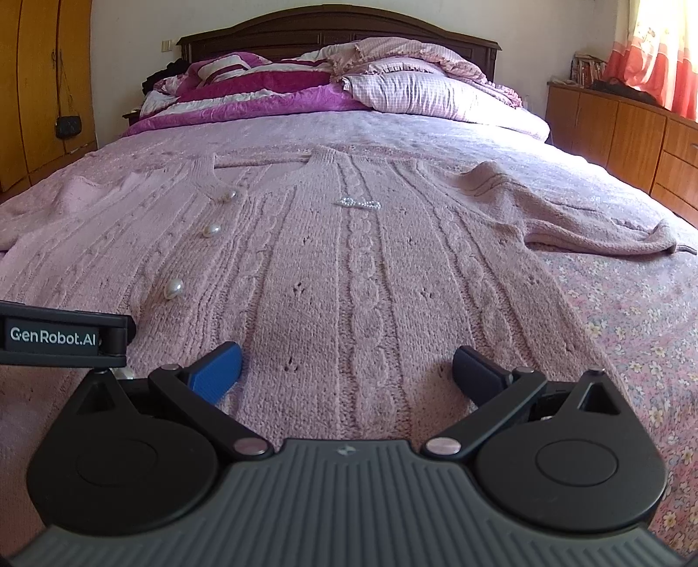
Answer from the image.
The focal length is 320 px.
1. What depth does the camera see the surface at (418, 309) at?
6.8 inches
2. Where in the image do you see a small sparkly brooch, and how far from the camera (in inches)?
(359, 203), 10.9 inches
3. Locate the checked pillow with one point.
(419, 94)
